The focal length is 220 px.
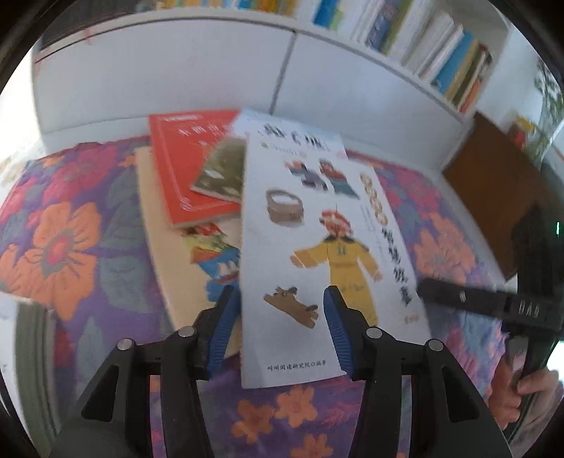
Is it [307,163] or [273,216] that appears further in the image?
[307,163]

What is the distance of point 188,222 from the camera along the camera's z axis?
0.145 meters

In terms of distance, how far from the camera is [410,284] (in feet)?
0.576

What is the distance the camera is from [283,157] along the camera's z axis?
20.8 centimetres

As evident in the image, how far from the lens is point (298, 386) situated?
0.112m

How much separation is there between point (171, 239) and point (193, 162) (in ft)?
0.286

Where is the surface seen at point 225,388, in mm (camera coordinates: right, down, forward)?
(-32, 90, 101)

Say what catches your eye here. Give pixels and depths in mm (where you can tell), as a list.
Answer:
- white storybook (317, 254): 157 mm
- flowered blanket (63, 246)
- red book (183, 169): 179 mm

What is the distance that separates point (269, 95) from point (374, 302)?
1.097 ft

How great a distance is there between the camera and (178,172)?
17.3 cm

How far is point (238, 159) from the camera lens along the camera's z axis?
201 millimetres

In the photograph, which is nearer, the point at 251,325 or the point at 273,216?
the point at 251,325

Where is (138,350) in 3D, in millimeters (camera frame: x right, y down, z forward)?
(-56, 46, 63)

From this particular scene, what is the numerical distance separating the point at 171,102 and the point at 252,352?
0.364 meters

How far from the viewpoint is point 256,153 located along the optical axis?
0.657 ft

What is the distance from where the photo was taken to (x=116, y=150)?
19.6 centimetres

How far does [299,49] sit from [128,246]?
34.6cm

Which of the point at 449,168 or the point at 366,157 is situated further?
the point at 449,168
